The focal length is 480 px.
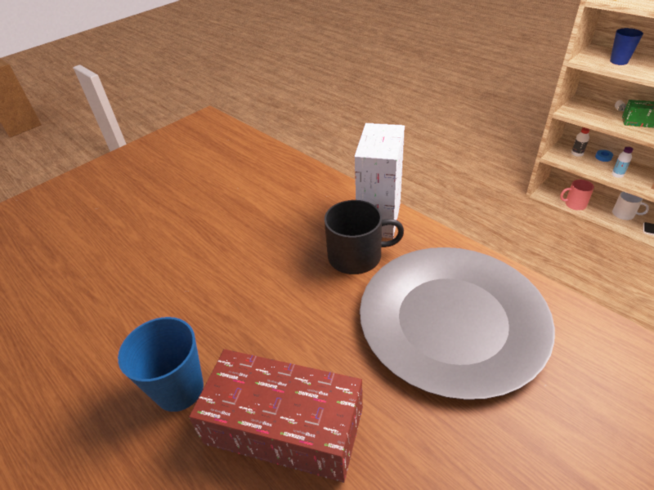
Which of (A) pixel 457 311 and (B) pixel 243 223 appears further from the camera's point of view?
(B) pixel 243 223

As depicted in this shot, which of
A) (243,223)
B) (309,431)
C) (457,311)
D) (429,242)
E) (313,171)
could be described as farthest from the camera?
(313,171)

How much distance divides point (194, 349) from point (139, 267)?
0.304 m

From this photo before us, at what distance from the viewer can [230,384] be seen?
0.563 metres

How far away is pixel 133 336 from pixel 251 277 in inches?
9.10

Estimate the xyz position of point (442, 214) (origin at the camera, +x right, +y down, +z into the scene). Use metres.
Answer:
(0.525, -0.139, 2.160)

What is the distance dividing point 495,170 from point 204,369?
2064 millimetres

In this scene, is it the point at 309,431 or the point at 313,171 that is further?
the point at 313,171

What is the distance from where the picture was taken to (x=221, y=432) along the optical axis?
1.770 ft

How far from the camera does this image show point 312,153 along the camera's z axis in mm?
2590

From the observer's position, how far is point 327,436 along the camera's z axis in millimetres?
509

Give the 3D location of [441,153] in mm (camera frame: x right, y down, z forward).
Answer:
(607, -486, 2516)

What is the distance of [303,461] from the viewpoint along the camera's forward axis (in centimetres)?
53.2

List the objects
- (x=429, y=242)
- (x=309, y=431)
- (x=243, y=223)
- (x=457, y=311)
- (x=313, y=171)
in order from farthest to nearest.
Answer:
(x=313, y=171) > (x=243, y=223) > (x=429, y=242) > (x=457, y=311) > (x=309, y=431)

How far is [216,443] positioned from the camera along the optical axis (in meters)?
0.571

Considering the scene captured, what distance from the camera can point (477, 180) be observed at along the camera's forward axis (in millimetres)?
2323

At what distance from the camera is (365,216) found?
2.611ft

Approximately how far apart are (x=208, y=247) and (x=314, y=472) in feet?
1.442

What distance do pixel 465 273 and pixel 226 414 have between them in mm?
419

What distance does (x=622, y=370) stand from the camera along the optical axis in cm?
62.0

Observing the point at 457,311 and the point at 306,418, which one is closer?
the point at 306,418

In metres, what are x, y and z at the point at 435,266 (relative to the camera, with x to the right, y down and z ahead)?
(0.173, 0.035, 0.760)

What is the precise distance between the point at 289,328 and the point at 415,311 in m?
0.188
